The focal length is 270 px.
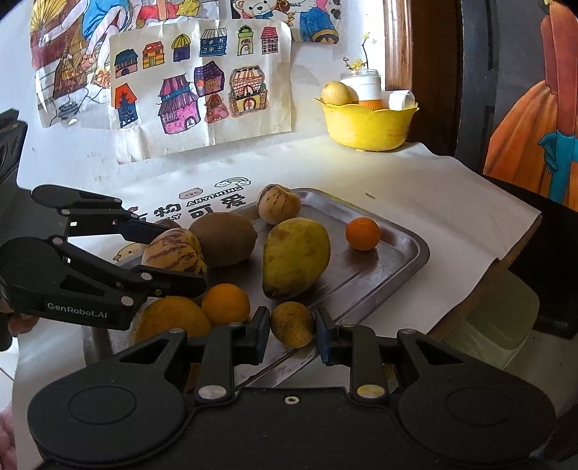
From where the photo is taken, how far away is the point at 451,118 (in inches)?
22.81

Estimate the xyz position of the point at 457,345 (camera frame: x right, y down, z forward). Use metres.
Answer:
(0.388, 0.226, 0.519)

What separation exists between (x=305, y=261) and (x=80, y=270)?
0.146 meters

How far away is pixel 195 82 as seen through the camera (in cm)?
39.8

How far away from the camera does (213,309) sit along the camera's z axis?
169 millimetres

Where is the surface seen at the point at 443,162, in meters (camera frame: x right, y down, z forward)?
(0.291, -0.166, 0.441)

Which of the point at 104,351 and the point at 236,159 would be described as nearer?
the point at 104,351

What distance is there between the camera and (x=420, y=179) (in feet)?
1.257

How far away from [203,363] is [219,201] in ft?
1.026

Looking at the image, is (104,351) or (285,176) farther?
(285,176)

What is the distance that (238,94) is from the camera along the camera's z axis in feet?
1.483

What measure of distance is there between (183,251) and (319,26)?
55.9 cm

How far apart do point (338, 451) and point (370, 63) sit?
0.666m

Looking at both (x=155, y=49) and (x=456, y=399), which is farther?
(x=155, y=49)

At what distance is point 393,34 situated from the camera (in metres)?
0.417

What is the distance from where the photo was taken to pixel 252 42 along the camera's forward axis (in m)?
0.402

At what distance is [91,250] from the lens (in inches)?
11.11
